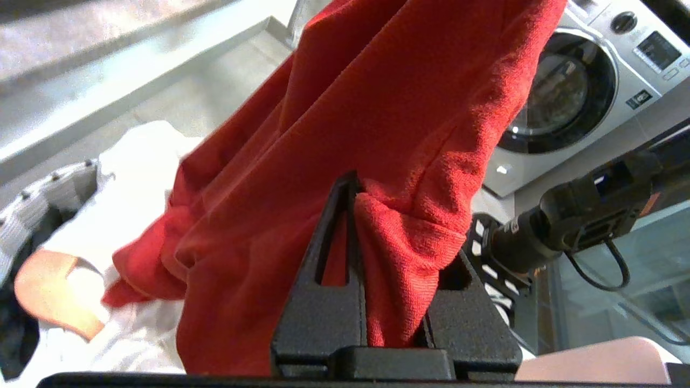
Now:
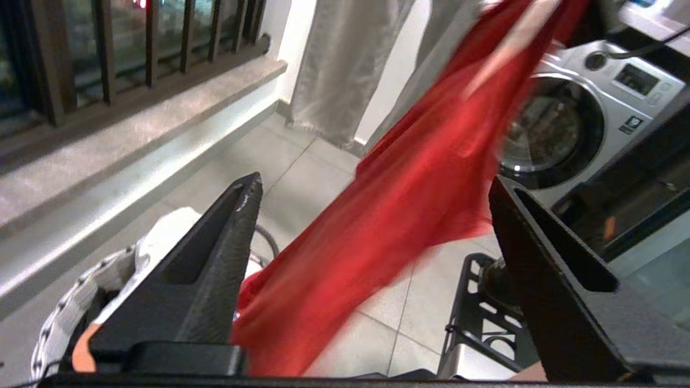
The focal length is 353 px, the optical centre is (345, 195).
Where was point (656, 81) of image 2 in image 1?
[678, 55]
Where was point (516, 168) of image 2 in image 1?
[514, 129]
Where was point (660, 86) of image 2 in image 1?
[680, 62]
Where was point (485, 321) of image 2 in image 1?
[486, 284]
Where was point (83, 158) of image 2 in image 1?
[27, 43]
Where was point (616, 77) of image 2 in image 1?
[640, 45]
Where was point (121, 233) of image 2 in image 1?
[79, 143]
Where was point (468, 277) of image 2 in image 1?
[472, 237]
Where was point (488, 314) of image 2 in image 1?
[488, 278]
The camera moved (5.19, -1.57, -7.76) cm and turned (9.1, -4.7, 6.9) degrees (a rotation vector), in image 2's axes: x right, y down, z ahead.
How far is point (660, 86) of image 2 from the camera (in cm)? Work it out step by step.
Same point in image 1: (680, 62)
Lens distortion: small
Corrected for the turn = (680, 62) rotated by (-9.1, 4.7, -6.9) degrees = (702, 74)
Parallax in x = 702 - 660 = 42 px
Pixels from centre = 702 - 345 = 357 px
Depth = (focal length · move right - pixels from centre · move ahead) / parallax = (353 · 5.19 - 357 · (-7.76)) / 42 = (1832.07 - (-2770.32)) / 42 = 4602.39 / 42 = 109.6 cm
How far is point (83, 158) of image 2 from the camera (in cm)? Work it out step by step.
Same point in image 1: (27, 43)
Lens distortion: small
Corrected for the turn = (27, 43) rotated by (-9.1, 4.7, -6.9) degrees = (77, 146)
Parallax in y = 146 - 158 = -12 px
Pixels from centre = 146 - 195 = -49 px
Depth = (focal length · move down - pixels from centre · move ahead) / parallax = (353 · (-1.57) - (-49) · (-7.76)) / (-12) = (-554.21 - 380.24) / (-12) = -934.45 / (-12) = 77.9 cm
